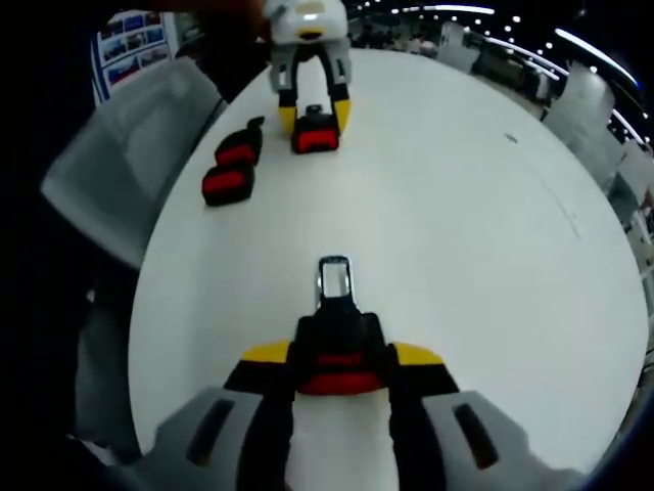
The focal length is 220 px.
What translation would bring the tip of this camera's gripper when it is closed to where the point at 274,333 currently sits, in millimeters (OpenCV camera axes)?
(-43, -8, 6)

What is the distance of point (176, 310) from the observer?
138mm

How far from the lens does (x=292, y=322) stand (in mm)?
136

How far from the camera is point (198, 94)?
1054mm

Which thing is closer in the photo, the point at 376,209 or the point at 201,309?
the point at 201,309

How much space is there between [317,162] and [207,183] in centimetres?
11.8

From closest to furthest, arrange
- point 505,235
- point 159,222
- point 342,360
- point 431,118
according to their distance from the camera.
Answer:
point 342,360 → point 505,235 → point 159,222 → point 431,118

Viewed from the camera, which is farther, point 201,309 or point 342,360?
point 201,309

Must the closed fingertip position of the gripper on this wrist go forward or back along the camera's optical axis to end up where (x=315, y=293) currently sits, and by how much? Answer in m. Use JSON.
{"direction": "forward", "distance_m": 0.021}

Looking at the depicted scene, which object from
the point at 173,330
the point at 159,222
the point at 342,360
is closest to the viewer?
the point at 342,360

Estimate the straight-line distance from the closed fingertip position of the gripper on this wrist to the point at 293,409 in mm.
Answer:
50

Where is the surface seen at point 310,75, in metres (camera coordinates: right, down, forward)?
(-0.072, -0.527, 0.485)

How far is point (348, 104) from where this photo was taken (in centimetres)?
21.7

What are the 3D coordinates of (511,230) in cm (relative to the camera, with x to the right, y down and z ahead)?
(18.9, -2.2, 17.3)

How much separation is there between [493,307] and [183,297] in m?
0.25

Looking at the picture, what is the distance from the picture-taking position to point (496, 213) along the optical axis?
18.5 centimetres

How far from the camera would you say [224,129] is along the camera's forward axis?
0.982 feet

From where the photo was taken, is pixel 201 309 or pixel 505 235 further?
pixel 505 235

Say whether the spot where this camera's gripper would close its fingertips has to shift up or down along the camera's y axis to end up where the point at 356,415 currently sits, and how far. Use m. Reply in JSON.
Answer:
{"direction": "down", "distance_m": 0.037}

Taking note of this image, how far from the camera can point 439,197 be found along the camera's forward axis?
0.636 ft

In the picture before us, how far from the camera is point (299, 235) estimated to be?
0.17 meters

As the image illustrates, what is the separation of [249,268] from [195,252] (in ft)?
0.20

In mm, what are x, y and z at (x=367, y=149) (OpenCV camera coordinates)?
(39, -121, 236)

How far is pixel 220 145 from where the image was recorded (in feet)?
0.69

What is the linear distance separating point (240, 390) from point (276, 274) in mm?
99

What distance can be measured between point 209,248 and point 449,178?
256 millimetres

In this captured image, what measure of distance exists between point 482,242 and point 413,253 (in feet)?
0.25
